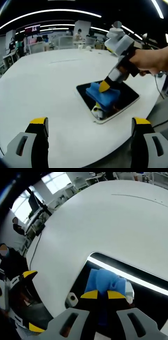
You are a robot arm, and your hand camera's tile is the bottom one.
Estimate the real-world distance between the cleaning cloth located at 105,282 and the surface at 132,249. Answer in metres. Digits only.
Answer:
0.096
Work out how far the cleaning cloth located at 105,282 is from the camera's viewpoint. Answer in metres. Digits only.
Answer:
0.103
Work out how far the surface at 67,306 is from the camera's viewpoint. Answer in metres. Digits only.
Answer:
0.148
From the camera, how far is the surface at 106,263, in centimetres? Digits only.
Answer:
14.6
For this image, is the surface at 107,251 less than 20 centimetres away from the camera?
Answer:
yes
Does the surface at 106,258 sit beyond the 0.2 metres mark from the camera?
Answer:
no
